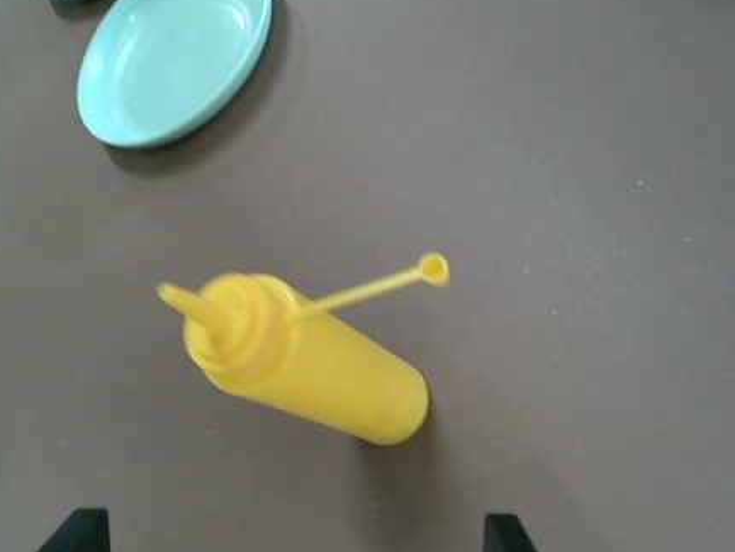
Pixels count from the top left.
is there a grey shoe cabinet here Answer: no
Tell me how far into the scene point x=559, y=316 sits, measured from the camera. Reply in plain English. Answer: Depth: 34.0 centimetres.
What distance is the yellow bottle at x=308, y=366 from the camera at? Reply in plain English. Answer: 25.2 centimetres or so.
